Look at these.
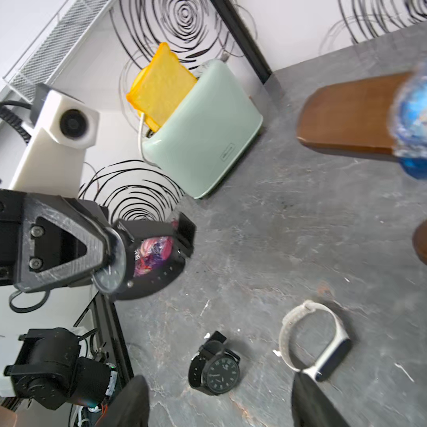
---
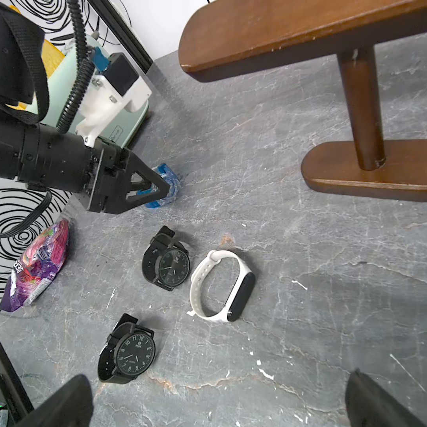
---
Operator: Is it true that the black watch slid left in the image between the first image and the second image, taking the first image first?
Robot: Yes
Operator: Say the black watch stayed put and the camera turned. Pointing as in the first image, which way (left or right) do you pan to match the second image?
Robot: Right
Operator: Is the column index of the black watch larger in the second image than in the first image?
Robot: No
